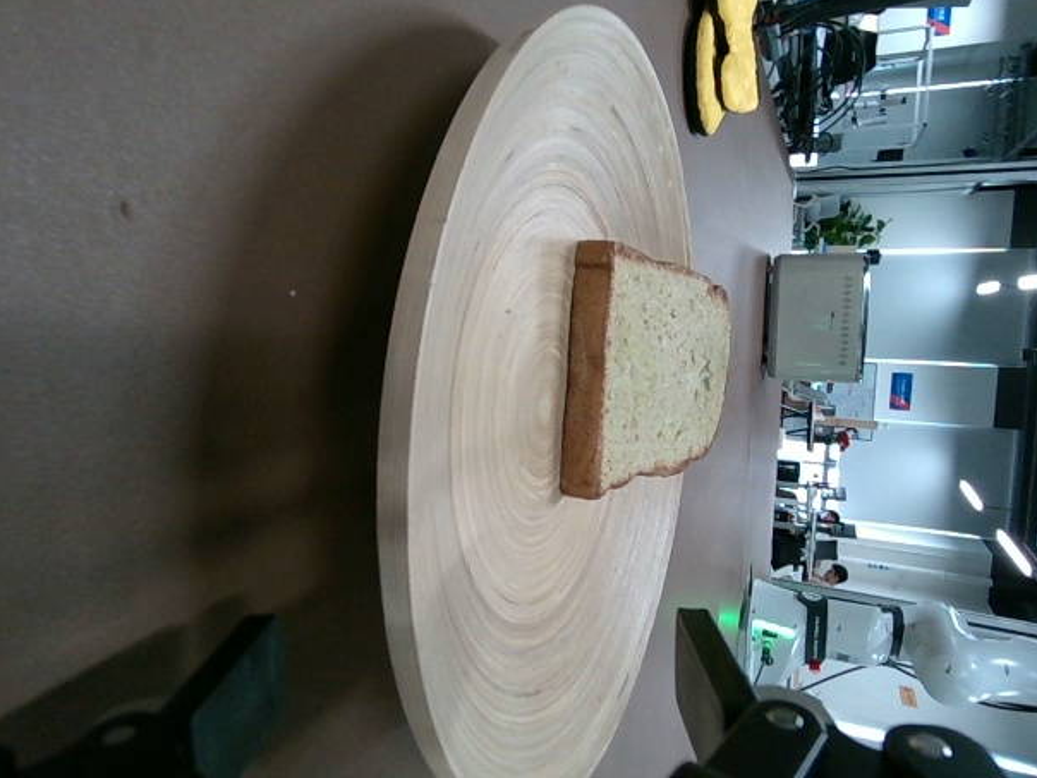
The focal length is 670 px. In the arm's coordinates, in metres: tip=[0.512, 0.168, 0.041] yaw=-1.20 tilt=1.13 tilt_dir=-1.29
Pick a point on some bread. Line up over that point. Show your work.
Bread: at (648, 375)
Going straight down, the gripper lands at: (427, 611)
Offset right in the picture ~ 0.187 m
Offset up in the picture ~ 0.031 m
Picture right, in the arm's axes = (cos(yaw), sin(yaw)) = (cos(-1.20), sin(-1.20)) = (0.362, -0.932)
Picture up, in the arm's axes = (-sin(yaw), cos(yaw)) = (0.932, 0.362)
Move = offset right * picture right + offset up * picture up = 0.187 * (0.362, -0.932) + 0.031 * (0.932, 0.362) = (0.097, -0.163) m
Goal = tip + move = (0.512, 0.168) + (0.097, -0.163) = (0.609, 0.005) m
Distance to move = sqrt(0.097**2 + (-0.163)**2) = 0.190 m
Lined up before moving (within 0.02 m)? 0.190 >= 0.02, so no
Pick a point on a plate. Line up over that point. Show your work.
Plate: at (485, 521)
Going straight down, the gripper lands at: (427, 611)
Offset right in the picture ~ 0.065 m
Offset up in the picture ~ -0.003 m
Picture right, in the arm's axes = (cos(yaw), sin(yaw)) = (cos(-1.20), sin(-1.20)) = (0.362, -0.932)
Picture up, in the arm's axes = (-sin(yaw), cos(yaw)) = (0.932, 0.362)
Move = offset right * picture right + offset up * picture up = 0.065 * (0.362, -0.932) + (-0.003) * (0.932, 0.362) = (0.021, -0.062) m
Goal = tip + move = (0.512, 0.168) + (0.021, -0.062) = (0.533, 0.106) m
Distance to move = sqrt(0.021**2 + (-0.062)**2) = 0.065 m
Lined up before moving (within 0.02 m)? 0.065 >= 0.02, so no
